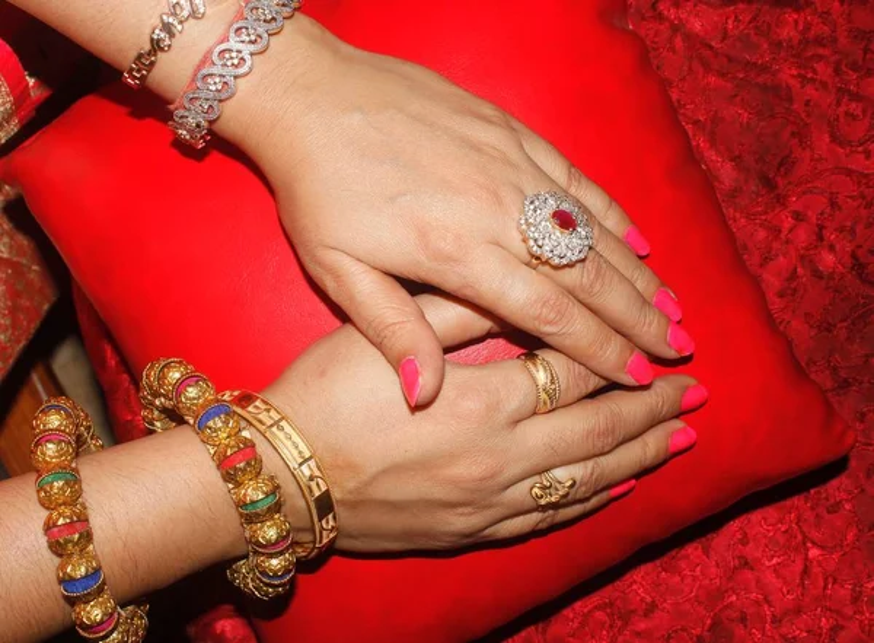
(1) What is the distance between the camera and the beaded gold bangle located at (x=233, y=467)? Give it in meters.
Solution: 0.427 meters
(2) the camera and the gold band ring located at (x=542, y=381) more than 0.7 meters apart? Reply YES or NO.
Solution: NO
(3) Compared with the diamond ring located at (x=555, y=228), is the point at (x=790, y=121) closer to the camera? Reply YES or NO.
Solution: NO
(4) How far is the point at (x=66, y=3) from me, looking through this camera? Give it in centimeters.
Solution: 46.5 centimeters
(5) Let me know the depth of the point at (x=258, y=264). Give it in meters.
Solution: 0.453 meters
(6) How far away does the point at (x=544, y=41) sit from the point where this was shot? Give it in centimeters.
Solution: 46.0 centimeters
